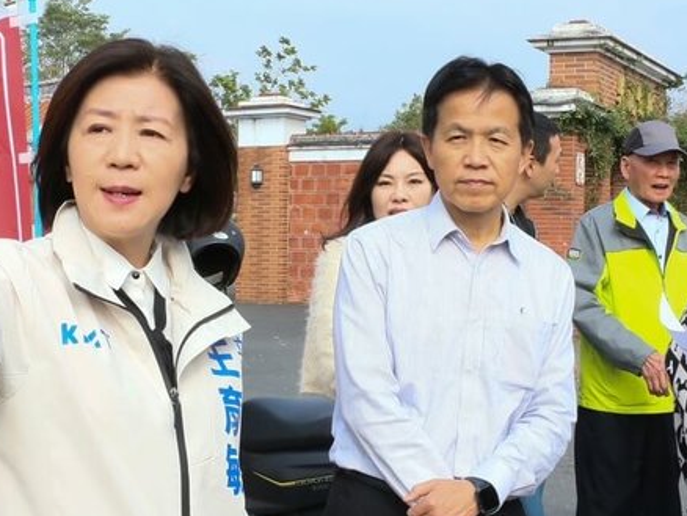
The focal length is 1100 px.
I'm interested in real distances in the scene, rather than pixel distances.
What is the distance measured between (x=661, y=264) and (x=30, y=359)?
345 centimetres

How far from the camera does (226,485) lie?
181 centimetres

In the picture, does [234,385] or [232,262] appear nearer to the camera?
[234,385]

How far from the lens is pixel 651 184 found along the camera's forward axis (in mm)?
4653

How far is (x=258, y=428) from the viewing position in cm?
416

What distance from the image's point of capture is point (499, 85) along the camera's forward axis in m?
2.76

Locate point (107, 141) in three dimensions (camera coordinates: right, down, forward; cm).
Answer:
(-39, -19, 181)

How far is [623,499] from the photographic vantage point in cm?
448

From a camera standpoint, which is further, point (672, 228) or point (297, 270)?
point (297, 270)

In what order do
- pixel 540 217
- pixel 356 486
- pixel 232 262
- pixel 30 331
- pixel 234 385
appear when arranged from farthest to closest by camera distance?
pixel 540 217, pixel 232 262, pixel 356 486, pixel 234 385, pixel 30 331

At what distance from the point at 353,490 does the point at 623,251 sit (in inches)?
91.6

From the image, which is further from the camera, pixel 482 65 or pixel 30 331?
pixel 482 65

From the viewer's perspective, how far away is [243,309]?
15498 millimetres

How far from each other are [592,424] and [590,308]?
19.2 inches

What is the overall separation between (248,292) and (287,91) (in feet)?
43.4

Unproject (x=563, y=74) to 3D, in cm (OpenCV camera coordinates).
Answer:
(277, -231, 1412)

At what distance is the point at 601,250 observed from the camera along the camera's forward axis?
4612 millimetres

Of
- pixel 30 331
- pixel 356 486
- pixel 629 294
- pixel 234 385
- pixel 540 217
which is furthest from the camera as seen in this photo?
pixel 540 217

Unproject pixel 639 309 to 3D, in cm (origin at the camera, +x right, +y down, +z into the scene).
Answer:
(119, 21, 451)

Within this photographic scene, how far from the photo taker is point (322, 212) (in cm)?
1607

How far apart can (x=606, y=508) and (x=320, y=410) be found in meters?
1.28

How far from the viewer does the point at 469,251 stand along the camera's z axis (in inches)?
107

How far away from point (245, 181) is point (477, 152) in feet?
46.3
